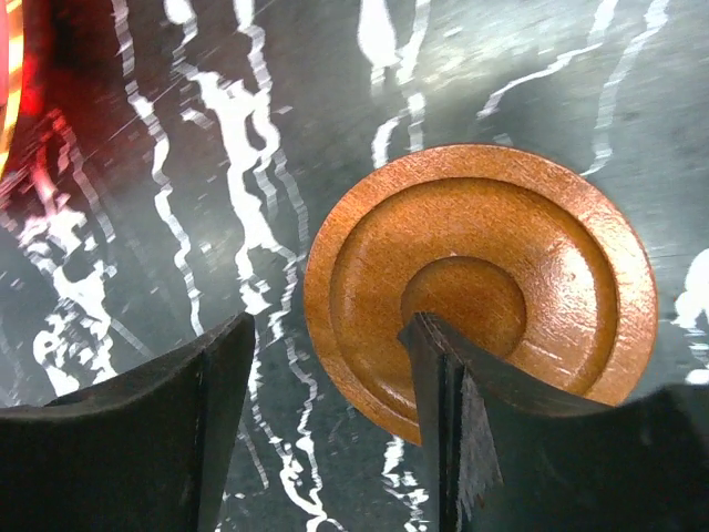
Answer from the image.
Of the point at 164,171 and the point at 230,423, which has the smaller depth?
the point at 230,423
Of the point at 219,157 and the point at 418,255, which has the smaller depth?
the point at 418,255
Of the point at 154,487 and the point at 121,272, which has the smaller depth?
the point at 154,487
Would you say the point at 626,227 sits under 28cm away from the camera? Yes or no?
yes
